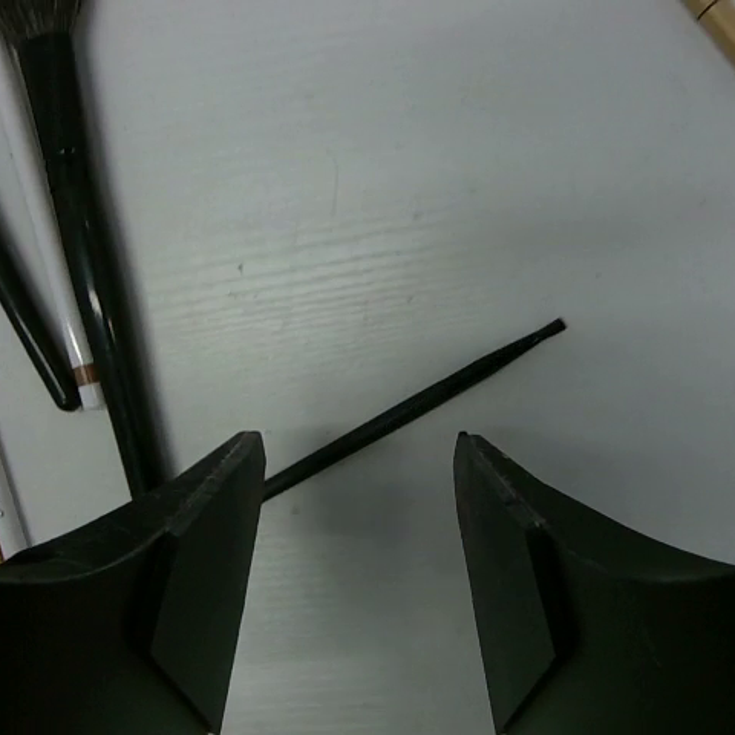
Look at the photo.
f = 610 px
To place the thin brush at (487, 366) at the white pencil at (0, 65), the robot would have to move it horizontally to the left in the image.
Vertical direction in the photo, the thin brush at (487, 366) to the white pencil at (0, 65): up.
